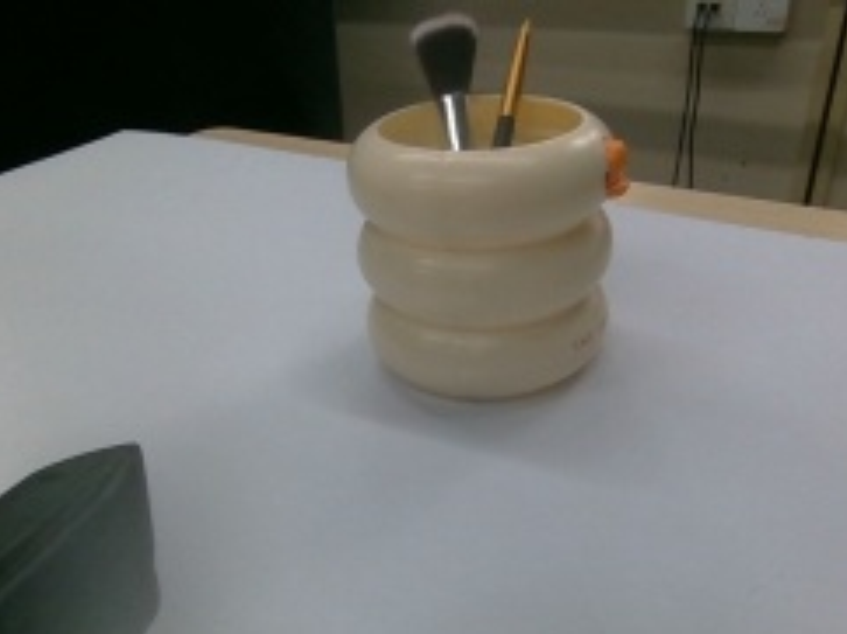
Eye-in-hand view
Q: How wide is the cream ribbed holder at 484,236, so I know how far to open the claw? (Unit: inches) Leave out the unit.
A: 3.8
Q: From where this photo was taken, how far away is the cream ribbed holder at 484,236? (Unit: inches) Leave out the unit.
A: 10.2
Q: What is the distance between the camera and the brush at 442,36? (Unit: inches) Leave out the unit.
A: 11.8
